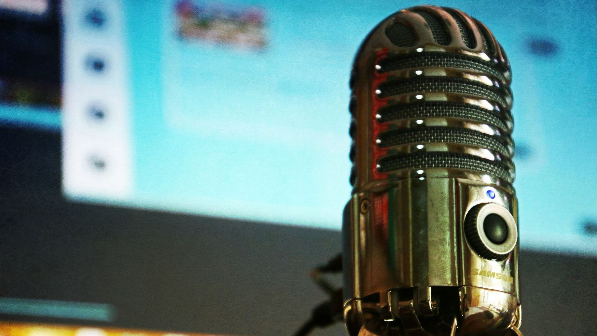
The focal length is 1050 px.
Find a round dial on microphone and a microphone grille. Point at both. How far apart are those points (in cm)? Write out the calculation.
Round dial on microphone: at (491, 231), depth ~ 31.3 cm
Microphone grille: at (430, 99), depth ~ 31.9 cm
Offset across the image ~ 4.3 cm
Depth offset = 31.9 - 31.3 = 0.6 cm
Straight-line distance = sqrt(offset across the image**2 + depth offset**2) = sqrt(4.3**2 + 0.6**2) = 4.3 cm
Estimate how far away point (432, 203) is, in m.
0.313
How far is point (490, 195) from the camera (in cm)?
31.8
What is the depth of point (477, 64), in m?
0.328
